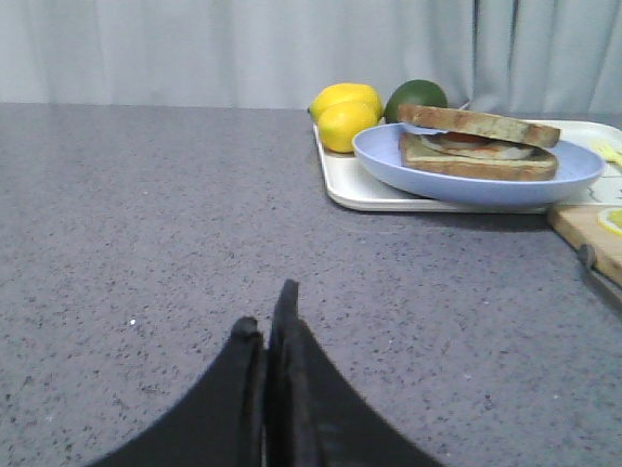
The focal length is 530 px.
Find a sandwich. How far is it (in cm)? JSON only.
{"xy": [478, 145], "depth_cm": 49.7}
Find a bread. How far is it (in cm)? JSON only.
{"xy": [539, 167], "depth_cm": 48.0}
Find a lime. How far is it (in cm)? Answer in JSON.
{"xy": [425, 92], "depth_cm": 62.3}
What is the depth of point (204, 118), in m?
0.721
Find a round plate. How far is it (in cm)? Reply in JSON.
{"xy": [580, 161], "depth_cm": 50.8}
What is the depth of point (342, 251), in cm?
40.8
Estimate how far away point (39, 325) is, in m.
0.315
